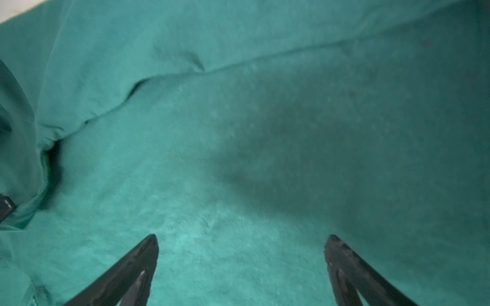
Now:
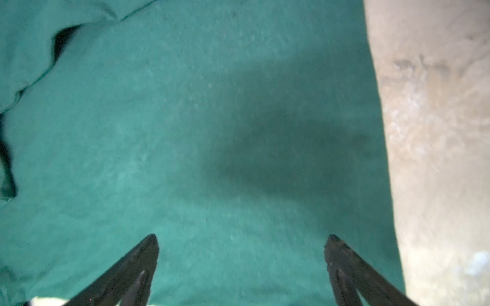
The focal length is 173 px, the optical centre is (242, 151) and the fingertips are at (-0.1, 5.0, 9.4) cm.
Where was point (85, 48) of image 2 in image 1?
[162, 93]
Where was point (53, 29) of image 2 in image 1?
[137, 76]
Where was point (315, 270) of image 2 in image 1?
out of view
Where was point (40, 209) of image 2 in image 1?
[88, 241]
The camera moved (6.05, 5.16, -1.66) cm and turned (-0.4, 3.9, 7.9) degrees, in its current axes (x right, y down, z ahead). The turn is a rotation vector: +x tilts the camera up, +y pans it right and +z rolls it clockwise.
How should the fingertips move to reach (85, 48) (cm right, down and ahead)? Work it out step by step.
In image 1: (162, 93)
Lens distortion: small
With the camera's turn undone = (162, 93) rotated by (0.4, -3.9, -7.9) degrees = (139, 102)
Disparity in x = 139 - 85 = 54 px
Pixels from centre = 139 - 242 = -103 px
Depth = (focal length * move right - pixels from centre * move ahead) / disparity = (173 * 6.05 - (-103) * (-1.66)) / 54 = (1046.65 - 170.98) / 54 = 875.67 / 54 = 16.2 cm
Right of the camera ≈ -14.7 cm
Down from the camera ≈ -9.0 cm
From the fingertips = (right, down, depth) - fingertips = (-14.7, -9.0, 16.2) - (-0.1, 5.0, 9.4) = (-14.6, -14.0, 6.8) cm
Would the fingertips close on that exact spot? no
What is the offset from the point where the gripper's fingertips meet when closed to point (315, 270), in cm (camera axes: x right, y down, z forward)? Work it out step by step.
In image 1: out of view, so can't triangulate
Depth by eye ≈ 12.5 cm
Right of the camera ≈ 5.3 cm
Down from the camera ≈ 8.1 cm
From the fingertips = (right, down, depth) - fingertips = (5.3, 8.1, 12.5) - (-0.1, 5.0, 9.4) = (5.4, 3.1, 3.1) cm
Would the fingertips close on that exact spot? no
